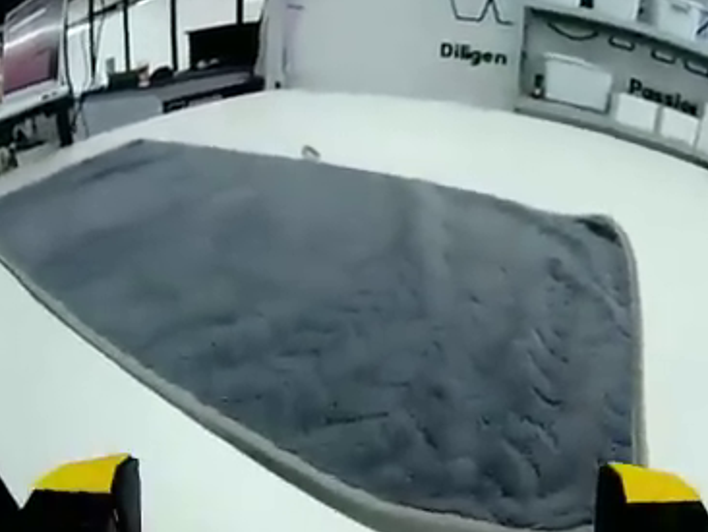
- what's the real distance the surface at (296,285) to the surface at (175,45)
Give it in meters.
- 4.954 metres
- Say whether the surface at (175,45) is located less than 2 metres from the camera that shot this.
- no
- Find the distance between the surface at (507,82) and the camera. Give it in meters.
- 2.382 metres
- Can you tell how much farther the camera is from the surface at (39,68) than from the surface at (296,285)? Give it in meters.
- 0.340 metres
